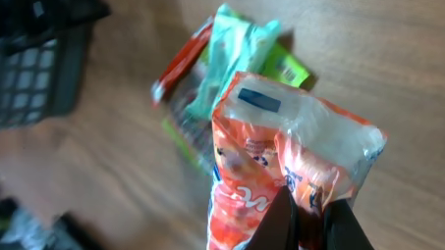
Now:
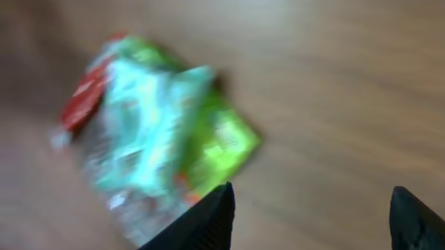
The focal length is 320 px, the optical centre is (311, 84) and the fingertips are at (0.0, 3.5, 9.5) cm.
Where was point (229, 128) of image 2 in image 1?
[288, 66]
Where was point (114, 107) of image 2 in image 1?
[212, 47]
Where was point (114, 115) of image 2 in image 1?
[211, 53]
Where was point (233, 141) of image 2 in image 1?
[291, 75]
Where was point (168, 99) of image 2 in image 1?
[248, 41]
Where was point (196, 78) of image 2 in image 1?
[269, 27]
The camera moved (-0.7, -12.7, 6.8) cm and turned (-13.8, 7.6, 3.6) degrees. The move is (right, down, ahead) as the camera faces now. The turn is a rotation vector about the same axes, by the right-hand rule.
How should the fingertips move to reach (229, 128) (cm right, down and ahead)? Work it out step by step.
Match in image 1: (288, 66)
Lens distortion: small
Corrected for the turn = (288, 66) rotated by (13.8, -7.6, -3.6) degrees = (239, -12)
Disparity in y = -12 - 128 = -140 px
Pixels from centre = -12 - 84 = -96 px
Depth = (focal length · move down - pixels from centre · move ahead) / disparity = (320 · (-12.7) - (-96) · 6.8) / (-140) = (-4064 - (-652.8)) / (-140) = -3411.2 / (-140) = 24.4 cm
Right of the camera = (x - centre x) · depth / focal length = (229 - 311) · 24.4 / 320 = -6.3 cm
Down from the camera = (y - centre y) · depth / focal length = (128 - 84) · 24.4 / 320 = 3.4 cm
Offset = (right, down, depth) - fingertips = (-6.3, 3.4, 24.4) - (0.0, 3.5, 9.5) = (-6.3, -0.1, 14.9) cm
Between the fingers? no
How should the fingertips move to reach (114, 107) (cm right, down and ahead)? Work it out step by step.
Match in image 1: (212, 47)
Lens distortion: small
Corrected for the turn = (212, 47) rotated by (13.8, -7.6, -3.6) degrees = (150, -31)
Disparity in y = -31 - 107 = -138 px
Pixels from centre = -31 - 84 = -115 px
Depth = (focal length · move down - pixels from centre · move ahead) / disparity = (320 · (-12.7) - (-115) · 6.8) / (-138) = (-4064 - (-782)) / (-138) = -3282 / (-138) = 23.8 cm
Right of the camera = (x - centre x) · depth / focal length = (114 - 311) · 23.8 / 320 = -14.7 cm
Down from the camera = (y - centre y) · depth / focal length = (107 - 84) · 23.8 / 320 = 1.7 cm
Offset = (right, down, depth) - fingertips = (-14.7, 1.7, 23.8) - (0.0, 3.5, 9.5) = (-14.7, -1.8, 14.3) cm
Between the fingers? no
